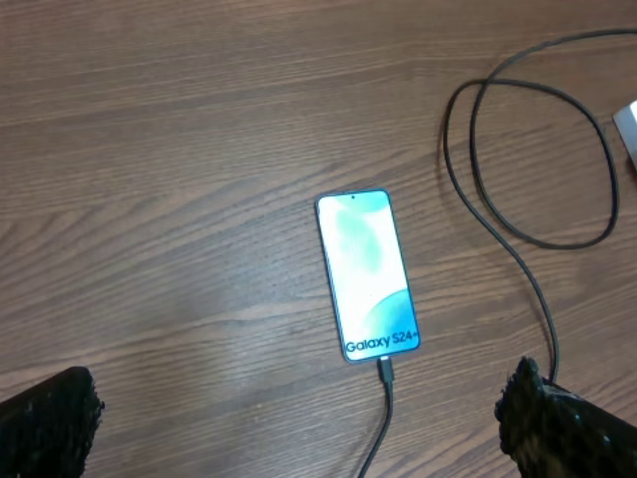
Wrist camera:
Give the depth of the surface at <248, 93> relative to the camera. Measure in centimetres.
43.4 centimetres

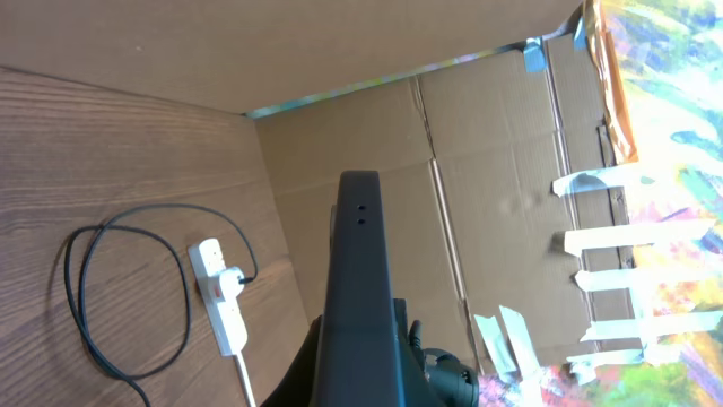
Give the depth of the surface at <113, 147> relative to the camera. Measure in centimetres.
51.2 centimetres

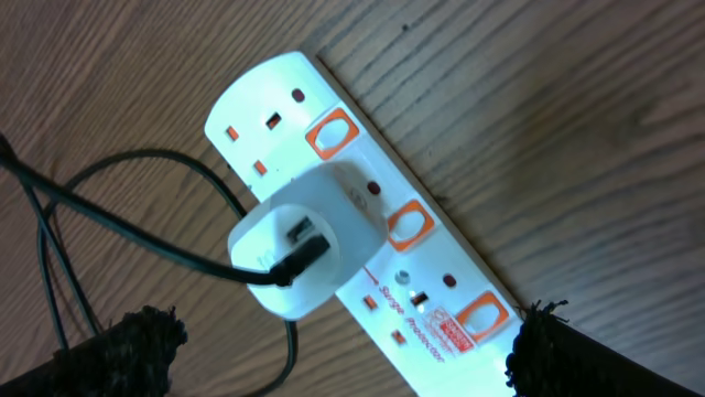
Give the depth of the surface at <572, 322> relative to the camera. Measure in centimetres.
17.4 centimetres

